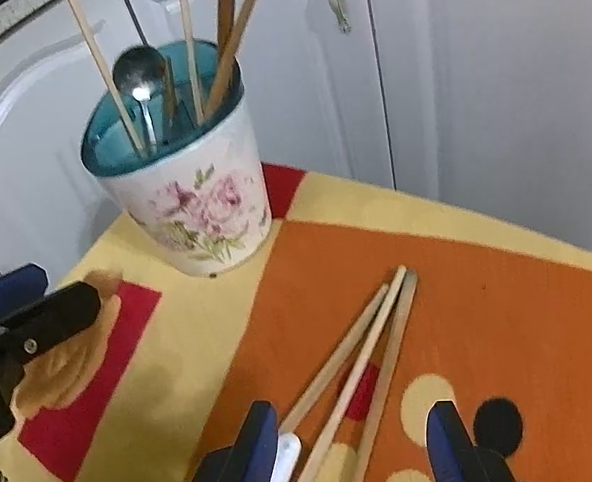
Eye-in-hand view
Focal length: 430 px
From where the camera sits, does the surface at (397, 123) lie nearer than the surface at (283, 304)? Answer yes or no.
no
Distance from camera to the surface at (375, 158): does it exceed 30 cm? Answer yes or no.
yes
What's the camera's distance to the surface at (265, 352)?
The surface at (265, 352) sits about 26.6 cm away.
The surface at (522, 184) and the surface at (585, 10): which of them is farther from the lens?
That's the surface at (522, 184).
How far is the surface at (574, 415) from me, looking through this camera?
Around 18.3 cm.
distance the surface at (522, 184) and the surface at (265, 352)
Somewhere around 49.6 cm.
